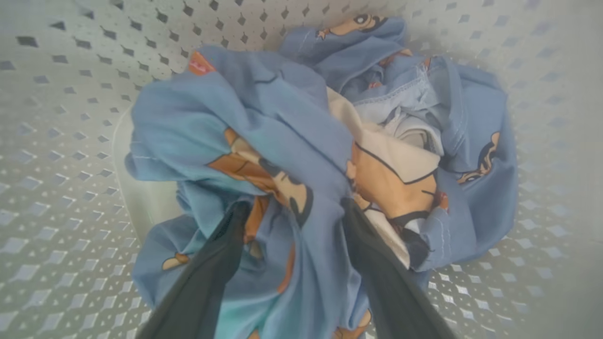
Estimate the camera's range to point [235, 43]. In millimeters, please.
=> 121mm
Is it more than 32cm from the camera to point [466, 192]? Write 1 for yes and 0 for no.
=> 0
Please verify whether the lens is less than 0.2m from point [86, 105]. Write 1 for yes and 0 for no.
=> 1
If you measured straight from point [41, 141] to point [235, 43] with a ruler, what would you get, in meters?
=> 0.100m
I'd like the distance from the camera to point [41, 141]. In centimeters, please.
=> 9.9cm
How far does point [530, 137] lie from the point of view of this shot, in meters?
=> 0.123m
